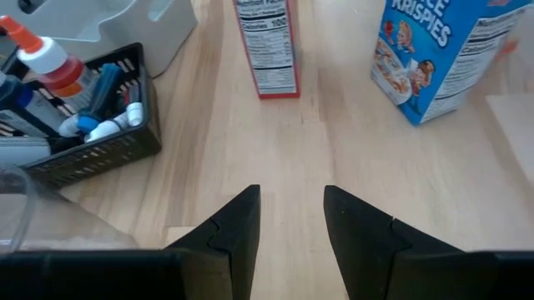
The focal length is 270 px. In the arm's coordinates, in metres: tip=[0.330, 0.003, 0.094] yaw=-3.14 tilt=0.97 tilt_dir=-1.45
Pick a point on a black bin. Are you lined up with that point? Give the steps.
Black bin: at (125, 150)
Where the gripper would land if lowered vertically: (308, 259)
Gap right in the picture ≈ -0.150 m
Gap up in the picture ≈ 0.088 m
Picture right, in the arm's axes = (cos(yaw), sin(yaw)) = (cos(-3.14), sin(-3.14)) = (-1.000, -0.002)
Picture up, in the arm's axes = (-sin(yaw), cos(yaw)) = (0.002, -1.000)
Move = gap right × picture right + gap up × picture up = -0.150 × (-1.000, -0.002) + 0.088 × (0.002, -1.000) = (0.150, -0.088) m
New position = tip + move = (0.330, 0.003) + (0.150, -0.088) = (0.480, -0.085) m
Distance to move = √(0.150² + (-0.088)²) = 0.174 m
Lined up (within 0.02 m)? 0.174 ≥ 0.02, so no
